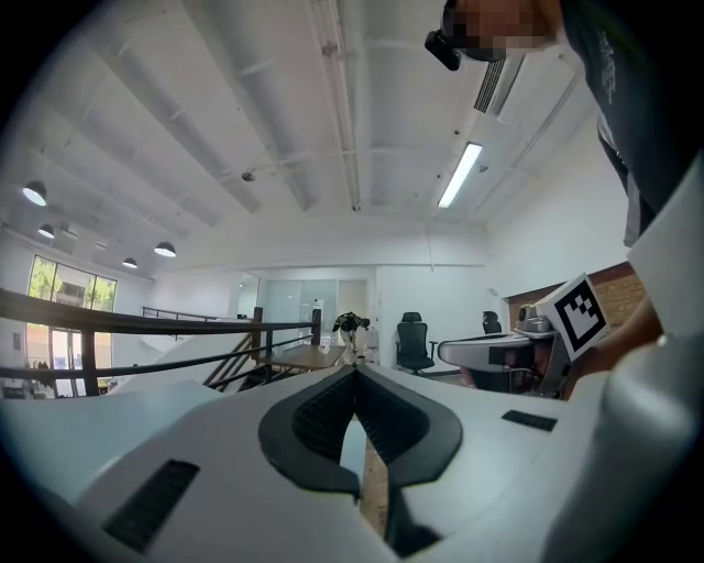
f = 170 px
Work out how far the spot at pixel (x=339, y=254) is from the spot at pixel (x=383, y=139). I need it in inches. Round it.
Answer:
83
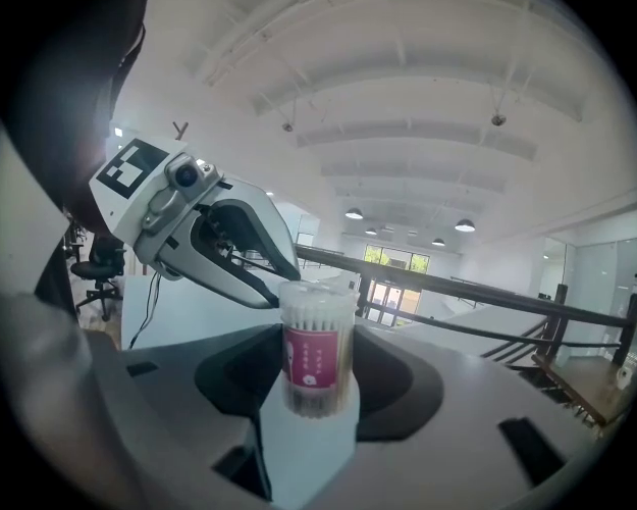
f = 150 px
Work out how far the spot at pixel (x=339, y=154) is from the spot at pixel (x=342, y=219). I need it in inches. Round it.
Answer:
133
